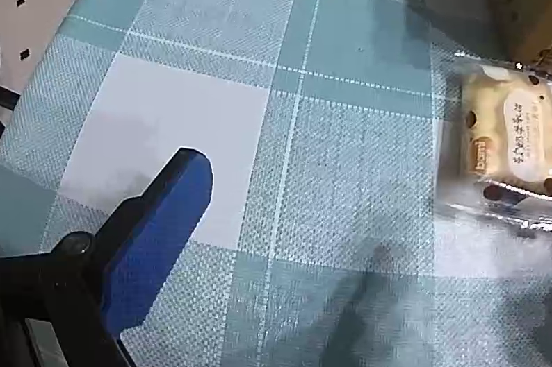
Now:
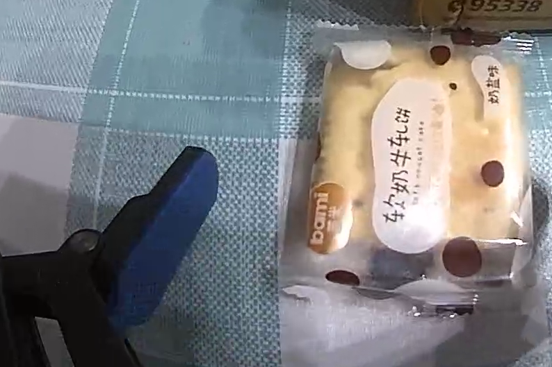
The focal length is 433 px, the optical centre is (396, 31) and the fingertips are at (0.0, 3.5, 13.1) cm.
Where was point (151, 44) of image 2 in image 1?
[330, 45]
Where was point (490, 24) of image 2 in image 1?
out of view
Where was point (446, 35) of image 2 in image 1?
[532, 71]
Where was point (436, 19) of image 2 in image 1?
[528, 61]
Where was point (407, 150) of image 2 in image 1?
[522, 126]
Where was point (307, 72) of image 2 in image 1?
[446, 82]
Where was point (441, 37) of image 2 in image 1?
[530, 72]
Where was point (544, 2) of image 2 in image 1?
out of view
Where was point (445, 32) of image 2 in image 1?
[532, 70]
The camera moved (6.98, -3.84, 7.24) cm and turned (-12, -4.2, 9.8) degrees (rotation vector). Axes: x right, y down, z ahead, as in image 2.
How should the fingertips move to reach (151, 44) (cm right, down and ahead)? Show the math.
In image 1: (330, 45)
Lens distortion: too large to triangulate
Estimated depth ≈ 13.7 cm
Right of the camera ≈ -8.8 cm
Down from the camera ≈ 0.5 cm
Offset = (right, down, depth) - fingertips = (-8.8, 0.5, 13.7) - (0.0, 3.5, 13.1) = (-8.8, -3.0, 0.6) cm
Between the fingers? no
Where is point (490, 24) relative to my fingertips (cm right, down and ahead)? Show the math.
In image 1: out of view, so can't triangulate
Estimated depth ≈ 14.8 cm
Right of the camera = (x - centre x) × depth / focal length = (490 - 396) × 14.8 / 433 = 3.2 cm
Down from the camera = (y - centre y) × depth / focal length = (24 - 31) × 14.8 / 433 = -0.2 cm
Offset = (right, down, depth) - fingertips = (3.2, -0.2, 14.8) - (0.0, 3.5, 13.1) = (3.2, -3.7, 1.7) cm
Between the fingers? no
